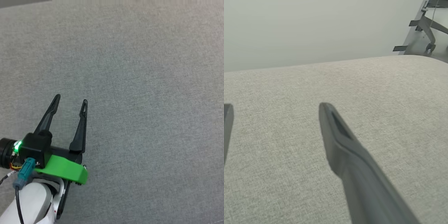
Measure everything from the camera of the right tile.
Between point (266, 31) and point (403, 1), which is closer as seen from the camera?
point (266, 31)

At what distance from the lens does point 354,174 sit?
3.05 inches

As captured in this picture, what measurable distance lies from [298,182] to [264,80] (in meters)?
0.187

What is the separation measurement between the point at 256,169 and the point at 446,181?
189 mm

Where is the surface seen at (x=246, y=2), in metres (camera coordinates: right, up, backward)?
(-0.199, 0.258, -0.453)

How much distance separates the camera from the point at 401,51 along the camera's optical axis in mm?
886

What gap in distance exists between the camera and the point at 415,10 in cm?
78.5

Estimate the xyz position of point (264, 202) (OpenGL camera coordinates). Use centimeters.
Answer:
(-5.6, -7.4, -17.0)

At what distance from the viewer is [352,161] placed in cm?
8.0

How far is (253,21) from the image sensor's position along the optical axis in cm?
49.2

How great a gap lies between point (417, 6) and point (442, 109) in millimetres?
530

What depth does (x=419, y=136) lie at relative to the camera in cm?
30.5

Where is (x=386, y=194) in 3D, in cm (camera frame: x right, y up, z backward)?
(1.4, -2.3, -7.0)

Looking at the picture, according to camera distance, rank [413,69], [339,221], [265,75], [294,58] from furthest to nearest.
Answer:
[294,58]
[413,69]
[265,75]
[339,221]

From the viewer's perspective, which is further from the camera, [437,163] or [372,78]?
[372,78]

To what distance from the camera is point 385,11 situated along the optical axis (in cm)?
71.3

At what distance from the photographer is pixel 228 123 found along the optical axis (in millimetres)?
86

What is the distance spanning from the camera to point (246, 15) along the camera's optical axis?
47.0 centimetres

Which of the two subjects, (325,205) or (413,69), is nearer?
(325,205)

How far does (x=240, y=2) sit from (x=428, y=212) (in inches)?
19.65

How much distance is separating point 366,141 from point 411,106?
125mm

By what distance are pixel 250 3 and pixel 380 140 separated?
16.48 inches

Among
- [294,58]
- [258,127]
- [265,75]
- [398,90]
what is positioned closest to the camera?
[258,127]
